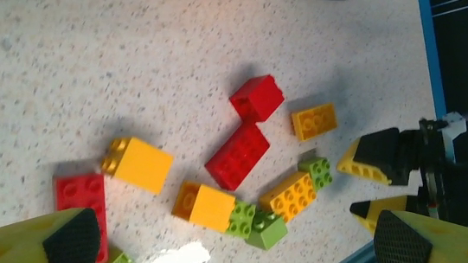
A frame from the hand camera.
(1) In this wrist-camera image, is the yellow brick at (134, 162) farther from the camera than the yellow-orange brick at (313, 121) or closer to it?
Solution: closer
(2) If the yellow-orange brick at (313, 121) were picked up and set down at the yellow brick at (134, 162), which way would it have moved across the image: left or right?
Solution: left
(3) Is the yellow-orange brick at (313, 121) less than 6.7 centimetres wide? (Y/N)
Solution: Y
(4) In the picture, does the path from the yellow brick at (134, 162) to the yellow-orange brick at (313, 121) go down or up?
Solution: up
(5) Is the yellow brick at (134, 162) more than 7 centimetres wide? (Y/N)
Solution: N
